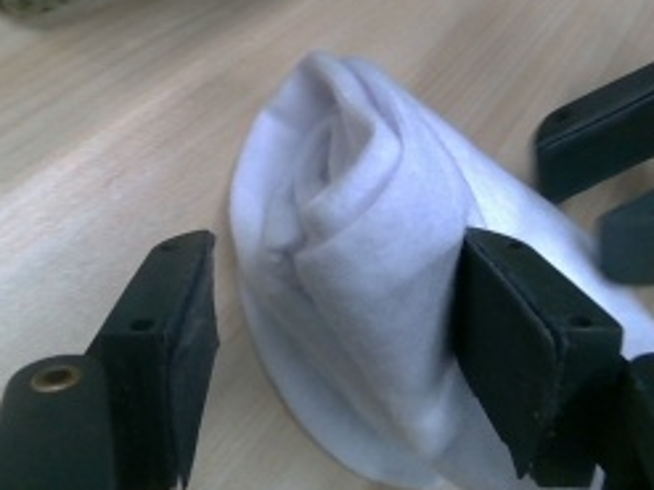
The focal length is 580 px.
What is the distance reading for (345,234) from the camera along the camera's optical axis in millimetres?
86

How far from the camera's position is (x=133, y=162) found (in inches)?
4.64

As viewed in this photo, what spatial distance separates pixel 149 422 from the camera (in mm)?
67

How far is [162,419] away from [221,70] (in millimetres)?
97

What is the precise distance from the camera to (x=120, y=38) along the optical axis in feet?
0.416

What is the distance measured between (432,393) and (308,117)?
0.058 meters

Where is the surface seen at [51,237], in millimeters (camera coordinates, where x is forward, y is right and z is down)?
(103, -51, -1)

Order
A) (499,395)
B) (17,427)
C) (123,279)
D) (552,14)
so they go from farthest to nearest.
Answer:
1. (552,14)
2. (123,279)
3. (499,395)
4. (17,427)

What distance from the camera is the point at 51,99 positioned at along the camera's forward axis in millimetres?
113

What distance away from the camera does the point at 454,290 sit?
3.71 inches

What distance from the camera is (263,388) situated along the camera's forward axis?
11.5 cm

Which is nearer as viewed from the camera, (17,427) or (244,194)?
(17,427)

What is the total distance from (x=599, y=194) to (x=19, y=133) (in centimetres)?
18.8

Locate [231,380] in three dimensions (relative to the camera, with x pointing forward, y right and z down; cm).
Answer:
(11.3, -1.9, 2.7)

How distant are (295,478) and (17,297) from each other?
62 mm

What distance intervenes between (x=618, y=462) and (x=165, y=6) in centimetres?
13.0

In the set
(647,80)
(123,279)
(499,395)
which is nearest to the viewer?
(499,395)

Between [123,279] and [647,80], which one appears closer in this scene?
[123,279]

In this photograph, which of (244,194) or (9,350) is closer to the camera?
(9,350)

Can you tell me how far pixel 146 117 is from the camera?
0.405 feet

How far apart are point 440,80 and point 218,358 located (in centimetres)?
12.0

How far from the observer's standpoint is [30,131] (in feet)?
0.355

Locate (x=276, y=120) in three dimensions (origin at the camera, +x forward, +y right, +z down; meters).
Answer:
(0.121, -0.011, -0.026)
